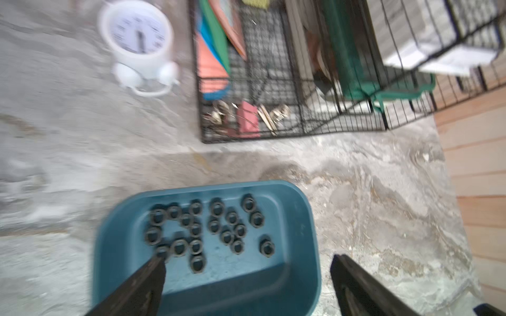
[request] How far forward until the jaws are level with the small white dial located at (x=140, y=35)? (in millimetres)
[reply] Looks like 232 mm.
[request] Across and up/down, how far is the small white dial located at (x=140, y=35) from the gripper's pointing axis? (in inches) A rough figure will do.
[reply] It's 6 in left and 5 in up in the gripper's frame.
